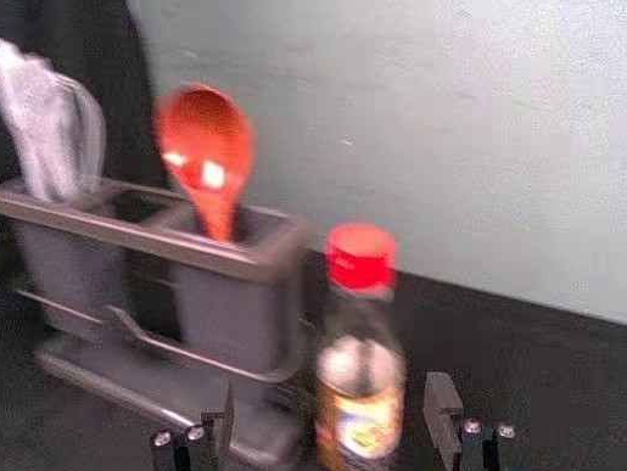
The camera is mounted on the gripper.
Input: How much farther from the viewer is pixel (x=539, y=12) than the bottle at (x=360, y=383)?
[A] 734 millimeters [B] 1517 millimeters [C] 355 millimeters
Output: C
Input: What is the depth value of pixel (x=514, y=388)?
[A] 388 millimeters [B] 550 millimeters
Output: A
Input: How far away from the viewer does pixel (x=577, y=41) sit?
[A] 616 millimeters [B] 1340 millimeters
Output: A
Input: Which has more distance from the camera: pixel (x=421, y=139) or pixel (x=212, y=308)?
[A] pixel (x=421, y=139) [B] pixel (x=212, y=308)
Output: A
